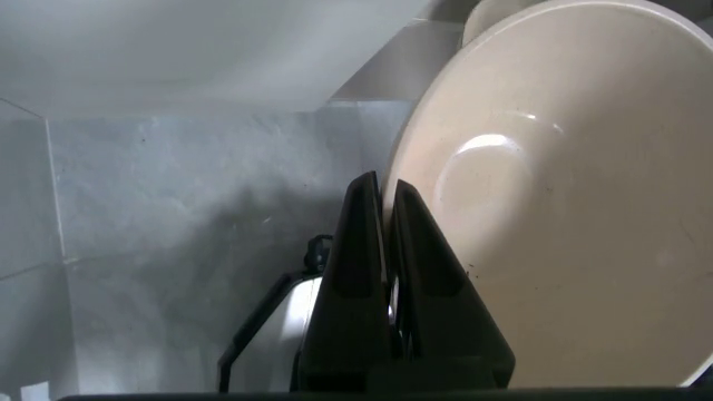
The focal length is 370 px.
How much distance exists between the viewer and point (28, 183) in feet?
1.718

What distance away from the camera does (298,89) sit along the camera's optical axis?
462 mm

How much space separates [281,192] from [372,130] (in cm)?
24.3

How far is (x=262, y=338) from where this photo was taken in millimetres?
503

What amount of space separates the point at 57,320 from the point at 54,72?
0.456m

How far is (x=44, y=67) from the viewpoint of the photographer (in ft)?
0.963

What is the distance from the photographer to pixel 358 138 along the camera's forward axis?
0.789 meters

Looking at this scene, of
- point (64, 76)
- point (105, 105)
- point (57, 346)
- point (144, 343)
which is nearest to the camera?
point (64, 76)

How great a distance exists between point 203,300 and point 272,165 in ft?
0.957

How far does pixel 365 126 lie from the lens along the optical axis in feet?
2.606

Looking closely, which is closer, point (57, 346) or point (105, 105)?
point (105, 105)

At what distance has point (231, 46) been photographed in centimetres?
29.8

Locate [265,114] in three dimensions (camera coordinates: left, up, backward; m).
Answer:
(0.179, 0.181, -0.718)

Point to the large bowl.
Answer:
(558,201)

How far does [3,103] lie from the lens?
372mm

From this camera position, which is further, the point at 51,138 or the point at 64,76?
the point at 51,138

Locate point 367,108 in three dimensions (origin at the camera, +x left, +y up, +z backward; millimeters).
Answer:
(-25, 213, -797)

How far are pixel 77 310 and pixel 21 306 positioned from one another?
14.3 centimetres
